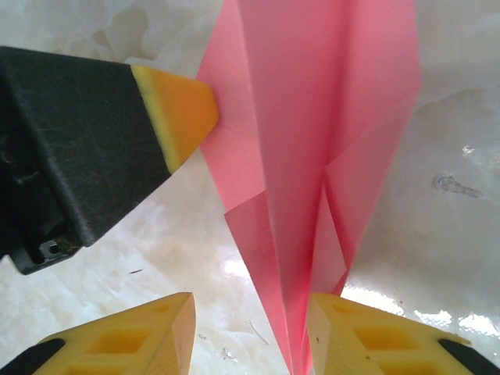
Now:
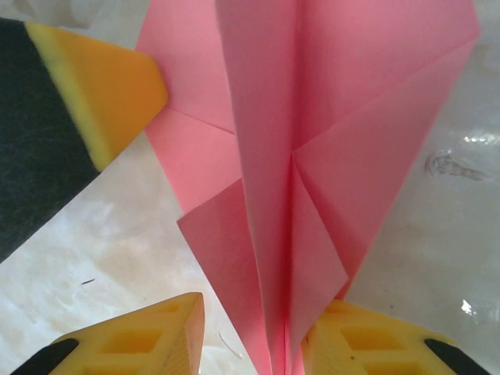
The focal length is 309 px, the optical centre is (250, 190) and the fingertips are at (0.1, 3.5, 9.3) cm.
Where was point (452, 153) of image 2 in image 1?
[455, 174]
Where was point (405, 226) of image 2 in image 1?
[413, 233]
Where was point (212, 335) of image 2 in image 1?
[243, 322]
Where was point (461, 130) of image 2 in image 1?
[462, 156]
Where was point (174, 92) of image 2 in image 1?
[224, 113]
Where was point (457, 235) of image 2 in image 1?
[458, 242]
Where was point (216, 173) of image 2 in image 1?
[254, 182]
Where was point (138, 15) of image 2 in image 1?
[198, 51]
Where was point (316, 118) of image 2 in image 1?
[339, 141]
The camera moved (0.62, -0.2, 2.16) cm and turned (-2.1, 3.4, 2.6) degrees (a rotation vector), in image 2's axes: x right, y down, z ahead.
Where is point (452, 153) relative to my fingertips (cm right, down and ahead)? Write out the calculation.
Same point in image 1: (455, 174)
Lens distortion: small
With the camera's turn undone = (455, 174) rotated by (2.1, -3.4, -2.6) degrees = (429, 155)
Parallax in x = 429 - 452 = -23 px
Pixels from centre = 429 - 250 = 179 px
Depth = (focal length * move right - pixels from centre * move ahead) / parallax = (309 * 0.62 - 179 * 2.16) / (-23) = (191.58 - 386.64) / (-23) = -195.06 / (-23) = 8.5 cm
Right of the camera = (x - centre x) * depth / focal length = (452 - 250) * 8.5 / 309 = 5.6 cm
Down from the camera = (y - centre y) * depth / focal length = (153 - 190) * 8.5 / 309 = -1.0 cm
Offset = (right, down, depth) - fingertips = (5.6, -1.0, 8.5) - (0.1, 3.5, 9.3) = (5.5, -4.5, -0.8) cm
Would the fingertips close on that exact spot? no
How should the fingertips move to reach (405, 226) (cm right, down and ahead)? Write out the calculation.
Same point in image 1: (413, 233)
Lens distortion: small
With the camera's turn undone = (413, 233) rotated by (2.1, -3.4, -2.6) degrees = (391, 214)
Parallax in x = 391 - 405 = -14 px
Pixels from centre = 391 - 250 = 141 px
Depth = (focal length * move right - pixels from centre * move ahead) / parallax = (309 * 0.62 - 141 * 2.16) / (-14) = (191.58 - 304.56) / (-14) = -112.98 / (-14) = 8.1 cm
Right of the camera = (x - centre x) * depth / focal length = (405 - 250) * 8.1 / 309 = 4.1 cm
Down from the camera = (y - centre y) * depth / focal length = (226 - 190) * 8.1 / 309 = 0.9 cm
Offset = (right, down, depth) - fingertips = (4.1, 0.9, 8.1) - (0.1, 3.5, 9.3) = (4.0, -2.6, -1.2) cm
Would the fingertips close on that exact spot? no
